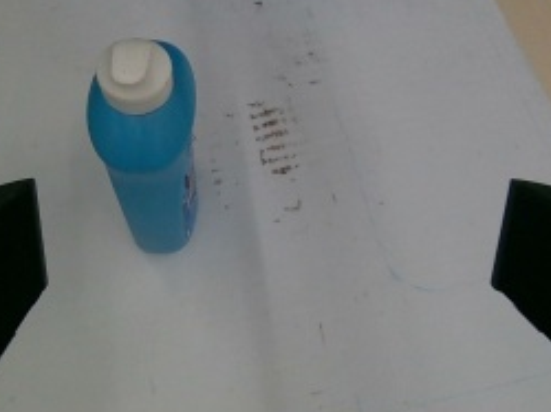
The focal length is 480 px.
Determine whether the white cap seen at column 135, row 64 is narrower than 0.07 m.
yes
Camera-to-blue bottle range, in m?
approx. 0.205 m
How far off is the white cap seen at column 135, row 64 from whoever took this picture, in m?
approx. 0.199 m
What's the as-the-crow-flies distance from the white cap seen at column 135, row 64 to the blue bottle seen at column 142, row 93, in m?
approx. 0.013 m
